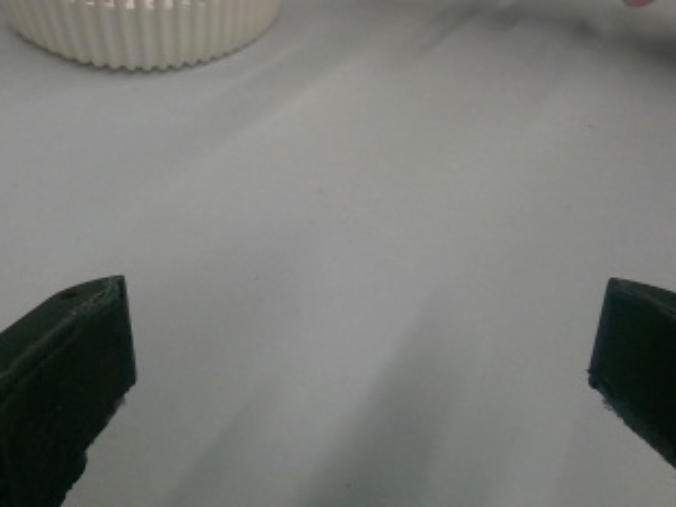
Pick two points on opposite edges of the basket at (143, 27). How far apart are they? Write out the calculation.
Real size ≈ 11.0 cm
Opposite edges: (22, 34), (259, 34)
Size in the image = 259 - 22 = 237 px
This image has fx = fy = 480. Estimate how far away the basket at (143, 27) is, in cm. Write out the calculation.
Depth = focal length × real size / size in the image = 480 × 11.0 / 237 = 22.3 cm
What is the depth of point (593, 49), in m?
0.334
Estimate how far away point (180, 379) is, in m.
0.139
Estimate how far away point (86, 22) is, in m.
0.198
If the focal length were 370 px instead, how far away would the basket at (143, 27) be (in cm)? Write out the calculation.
Depth = focal length × real size / size in the image = 370 × 11.0 / 237 = 17.2 cm
